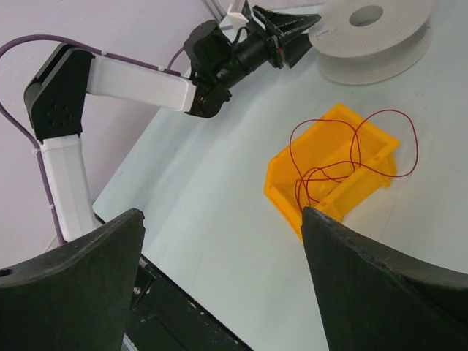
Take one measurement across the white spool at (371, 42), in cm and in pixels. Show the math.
True span ≈ 19.6 cm
Endpoints: (311, 42), (430, 42)
Span in the image = 430 − 311 = 119 px
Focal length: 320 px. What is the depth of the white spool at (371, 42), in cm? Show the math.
Distance = focal length × true span / span in the image = 320 × 19.6 / 119 = 52.7 cm
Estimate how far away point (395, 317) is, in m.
0.068
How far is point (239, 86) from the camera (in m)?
0.746
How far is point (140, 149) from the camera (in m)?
0.843
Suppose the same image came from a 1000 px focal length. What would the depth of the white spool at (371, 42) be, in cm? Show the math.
Distance = focal length × true span / span in the image = 1000 × 19.6 / 119 = 164.7 cm
